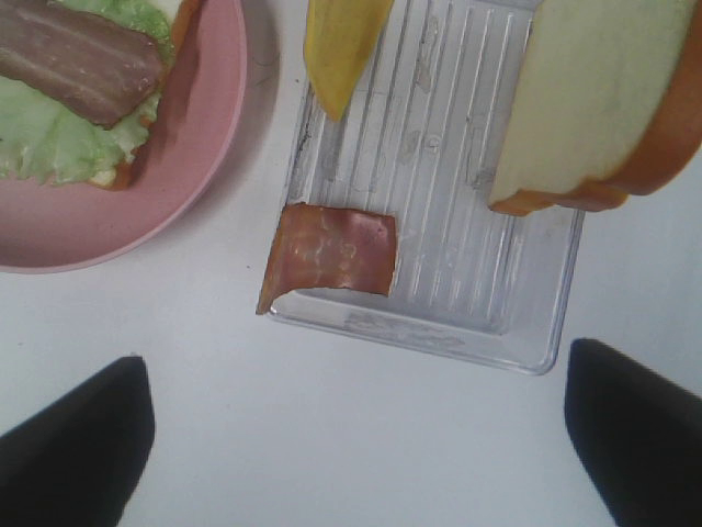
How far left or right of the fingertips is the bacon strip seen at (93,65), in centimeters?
Left: 12.0 centimeters.
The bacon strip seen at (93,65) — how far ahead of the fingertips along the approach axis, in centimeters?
18.2 centimeters.
